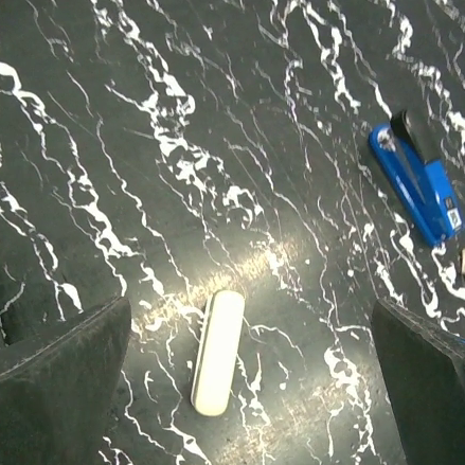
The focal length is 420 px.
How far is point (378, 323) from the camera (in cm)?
14.3
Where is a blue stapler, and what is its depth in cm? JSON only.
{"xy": [404, 145], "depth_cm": 44.5}
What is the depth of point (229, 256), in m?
0.41
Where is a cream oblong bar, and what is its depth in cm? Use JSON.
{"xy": [222, 323], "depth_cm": 34.6}
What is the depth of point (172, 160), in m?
0.42
